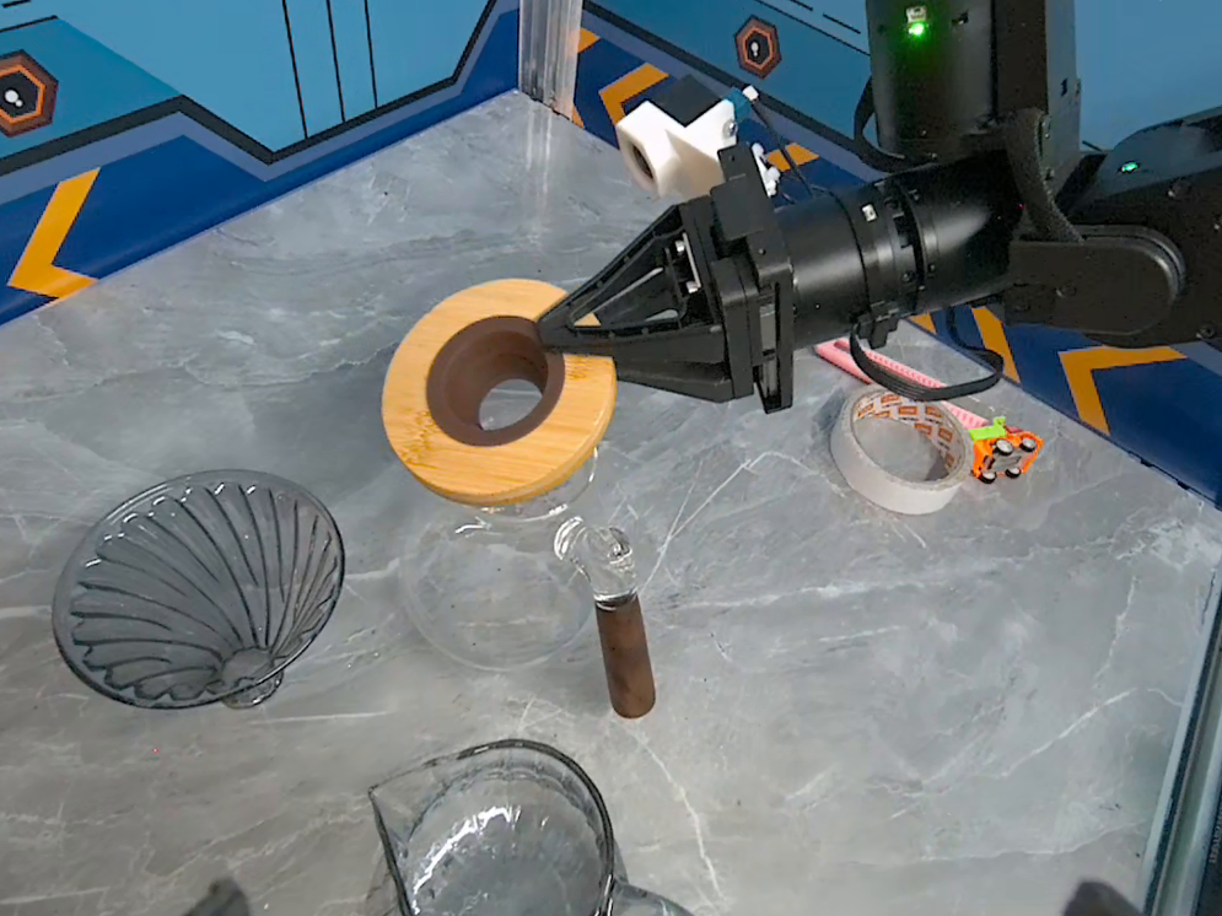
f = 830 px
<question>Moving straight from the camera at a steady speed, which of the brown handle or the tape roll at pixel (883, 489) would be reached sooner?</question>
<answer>the brown handle</answer>
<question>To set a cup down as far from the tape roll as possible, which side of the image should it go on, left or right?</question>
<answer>left</answer>
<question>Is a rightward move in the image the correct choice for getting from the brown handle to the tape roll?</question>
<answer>yes</answer>
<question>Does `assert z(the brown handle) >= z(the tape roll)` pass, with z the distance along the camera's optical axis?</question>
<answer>no</answer>
